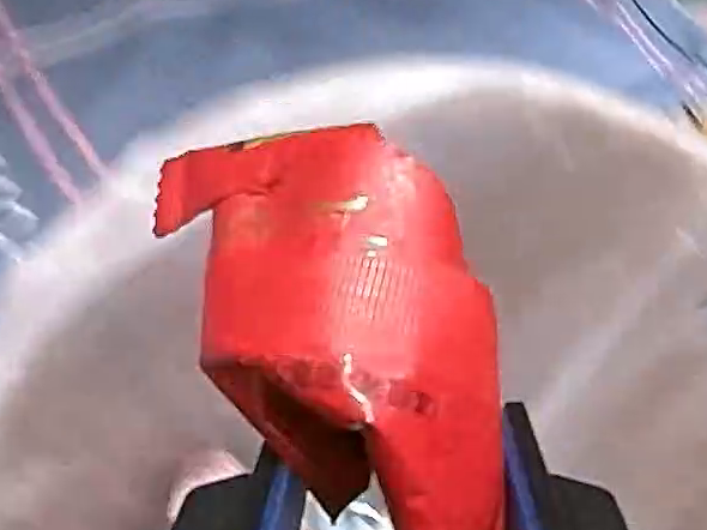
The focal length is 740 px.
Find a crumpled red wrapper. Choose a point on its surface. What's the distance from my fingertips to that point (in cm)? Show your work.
Where the fingertips would meet: at (395, 436), depth ≈ 13.1 cm
Crumpled red wrapper: at (355, 300), depth ≈ 8.2 cm
Ahead = object depth − fingertip depth = 8.2 − 13.1 = -4.9 cm
Right of the fingertips ≈ -0.4 cm
Down from the fingertips ≈ -2.9 cm
Total distance = √(ahead² + right² + down²) = √((-4.9)² + (-0.4)² + (-2.9)²) = 5.7 cm
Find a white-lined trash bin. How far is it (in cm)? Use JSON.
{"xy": [31, 336], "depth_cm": 16.4}
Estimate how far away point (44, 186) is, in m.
0.245
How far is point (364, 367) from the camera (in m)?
0.079
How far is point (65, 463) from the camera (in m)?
0.186
